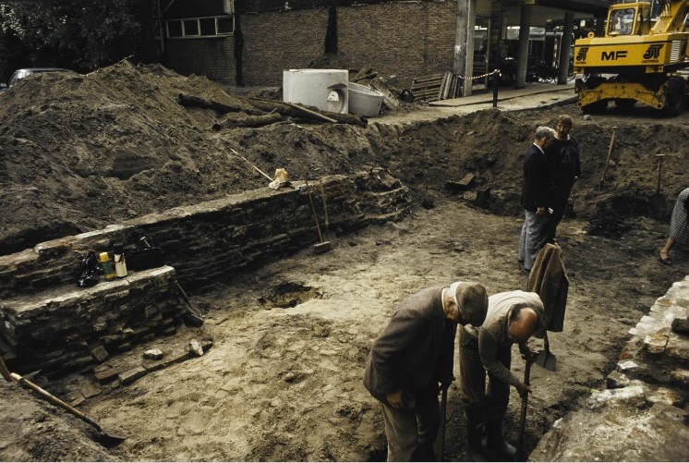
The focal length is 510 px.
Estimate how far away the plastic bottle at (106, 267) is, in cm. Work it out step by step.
Endpoints: (102, 252), (110, 280)
True span ~ 32.1 cm
Span in pixels = sqrt((110 - 102)**2 + (280 - 252)**2) = 29 px
Depth = focal length * true span / span in pixels = 510 * 32.1 / 29 = 564.5 cm
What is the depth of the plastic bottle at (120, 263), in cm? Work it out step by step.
Endpoints: (117, 243), (122, 278)
True span ~ 39.0 cm
Span in pixels = sqrt((122 - 117)**2 + (278 - 243)**2) = 35 px
Depth = focal length * true span / span in pixels = 510 * 39.0 / 35 = 568.3 cm
